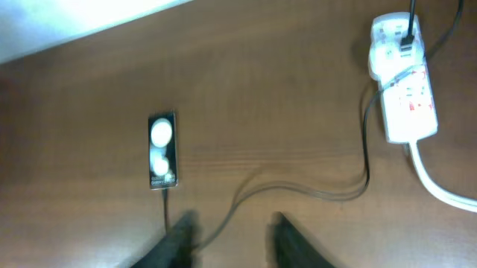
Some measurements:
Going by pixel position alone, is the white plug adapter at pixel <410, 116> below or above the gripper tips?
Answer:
above
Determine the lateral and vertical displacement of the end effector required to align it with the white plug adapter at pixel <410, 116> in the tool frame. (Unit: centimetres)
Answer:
right: 26.4 cm; down: 5.8 cm
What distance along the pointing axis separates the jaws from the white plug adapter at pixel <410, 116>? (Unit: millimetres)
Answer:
275 mm
